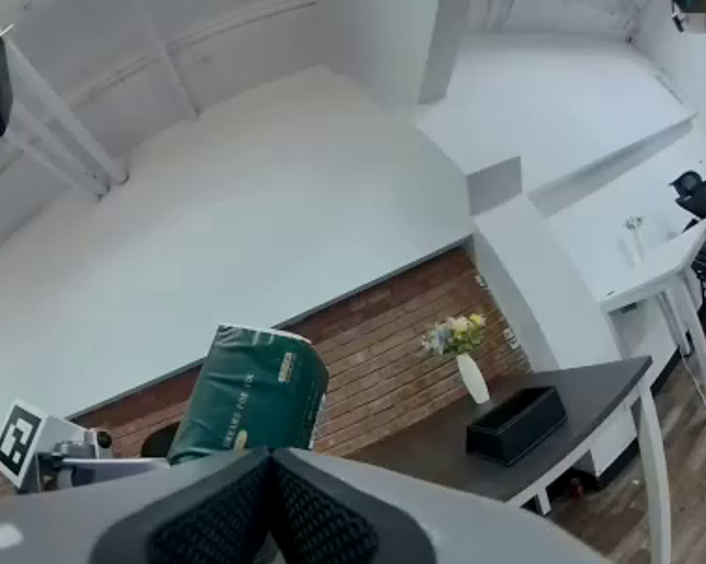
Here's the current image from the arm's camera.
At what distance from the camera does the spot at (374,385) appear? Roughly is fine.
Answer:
1.2 metres
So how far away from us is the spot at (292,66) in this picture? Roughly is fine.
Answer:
1.7 metres
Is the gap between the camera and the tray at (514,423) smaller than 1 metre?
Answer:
yes
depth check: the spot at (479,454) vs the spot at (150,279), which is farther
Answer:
the spot at (150,279)
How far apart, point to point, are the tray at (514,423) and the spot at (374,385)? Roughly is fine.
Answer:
0.7 metres
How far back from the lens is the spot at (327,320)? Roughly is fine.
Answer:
1.3 metres
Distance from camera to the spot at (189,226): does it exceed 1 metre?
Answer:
yes
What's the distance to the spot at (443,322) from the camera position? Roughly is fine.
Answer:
1.3 metres
